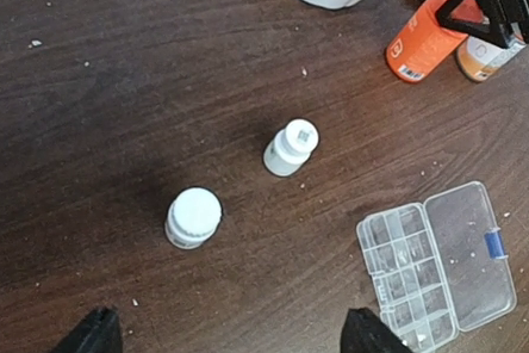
Operator: How far is the lid at x=434, y=254 laterally from where the fingertips are?
A) left by 18.1 cm
B) right by 18.1 cm
Robot: B
Operator: Gripper aimed at the bottle at x=293, y=146, within 3.4 cm?
A) Yes
B) No
Robot: B
Operator: What advance is still needed to bring the fingertips level with the bottle at x=293, y=146?
A) 64.0 cm
B) 118.3 cm
C) 18.8 cm
D) 34.7 cm
Robot: C
